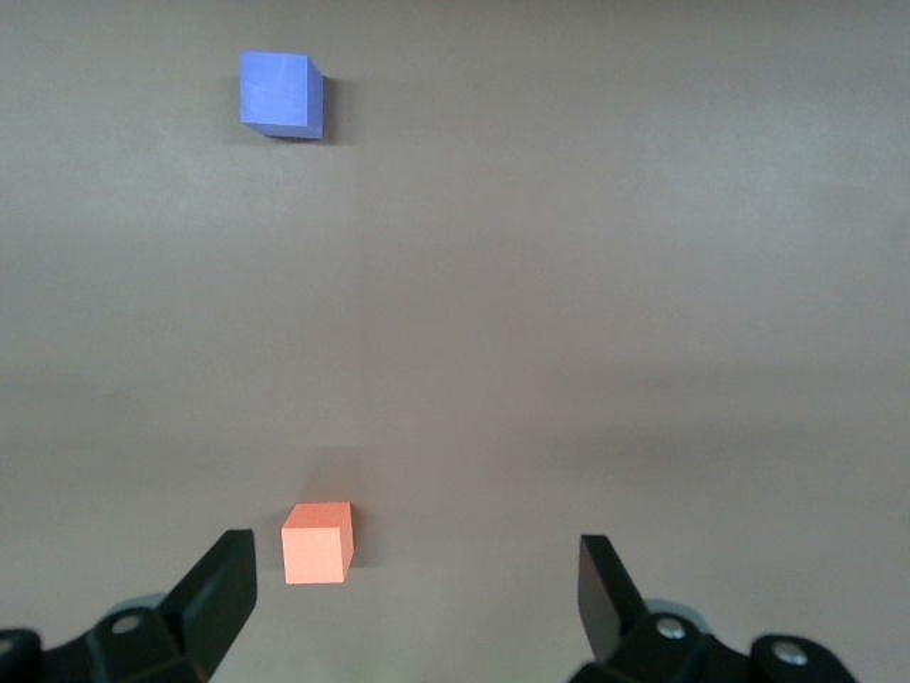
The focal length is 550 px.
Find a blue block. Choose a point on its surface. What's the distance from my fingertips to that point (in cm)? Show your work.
Where the fingertips would meet: pixel (422, 544), depth ≈ 16.4 cm
Blue block: pixel (279, 84), depth ≈ 48.3 cm
Forward = object depth − fingertip depth = 48.3 − 16.4 = 31.9 cm
Right of the fingertips ≈ -14.8 cm
Down from the fingertips ≈ -28.9 cm
Straight-line distance = √(forward² + right² + down²) = √(31.9² + (-14.8)² + (-28.9)²) = 45.5 cm
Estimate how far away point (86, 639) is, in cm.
10.6
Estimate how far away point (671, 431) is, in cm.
61.3
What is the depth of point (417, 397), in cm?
60.0
